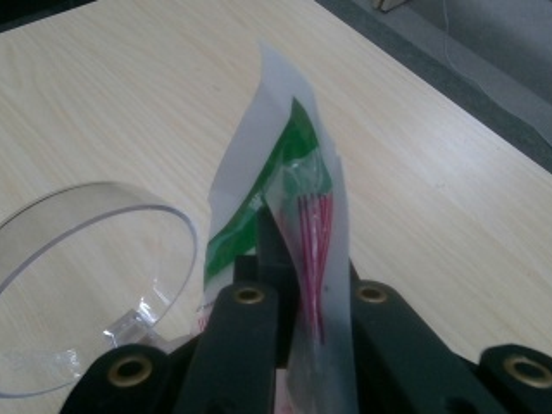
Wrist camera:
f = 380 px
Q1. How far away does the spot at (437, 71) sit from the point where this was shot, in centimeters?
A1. ~136.8 cm

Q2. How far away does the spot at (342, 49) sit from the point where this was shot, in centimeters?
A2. ~43.8 cm

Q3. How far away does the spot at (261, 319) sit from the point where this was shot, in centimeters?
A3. ~6.5 cm

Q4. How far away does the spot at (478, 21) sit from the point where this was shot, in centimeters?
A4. ~156.9 cm

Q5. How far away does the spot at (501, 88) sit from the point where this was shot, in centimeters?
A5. ~138.2 cm

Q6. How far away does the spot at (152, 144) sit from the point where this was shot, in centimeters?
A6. ~32.9 cm

